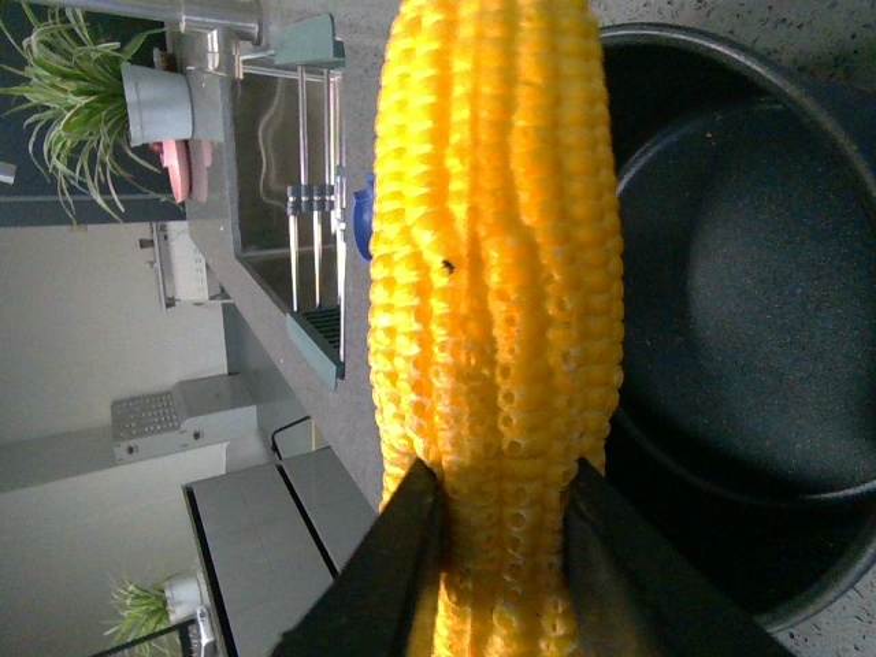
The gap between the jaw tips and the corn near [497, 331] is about 1.1 inches.
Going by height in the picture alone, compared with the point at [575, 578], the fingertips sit higher.
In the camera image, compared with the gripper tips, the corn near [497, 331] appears higher.
